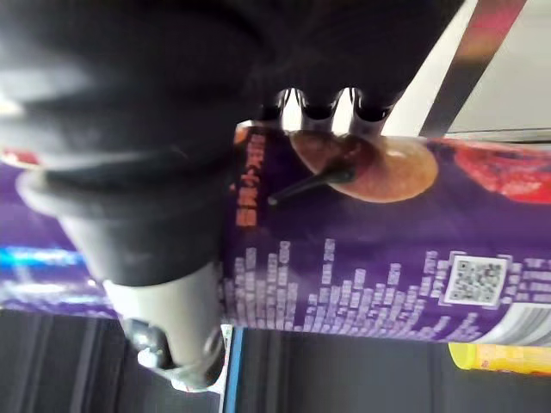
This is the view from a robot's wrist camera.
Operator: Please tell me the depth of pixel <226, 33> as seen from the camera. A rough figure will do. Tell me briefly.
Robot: I'd estimate 4 cm.
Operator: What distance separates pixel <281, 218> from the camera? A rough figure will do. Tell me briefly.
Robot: I'd estimate 8 cm.
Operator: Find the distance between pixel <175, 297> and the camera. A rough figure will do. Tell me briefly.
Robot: Estimated at 6 cm.
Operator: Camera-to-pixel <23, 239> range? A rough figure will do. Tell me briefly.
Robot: 8 cm or so.
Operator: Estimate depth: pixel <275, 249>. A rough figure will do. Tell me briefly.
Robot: Pixel <275, 249> sits about 8 cm away.
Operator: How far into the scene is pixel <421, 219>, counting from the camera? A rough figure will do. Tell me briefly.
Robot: The camera is 8 cm from pixel <421, 219>.
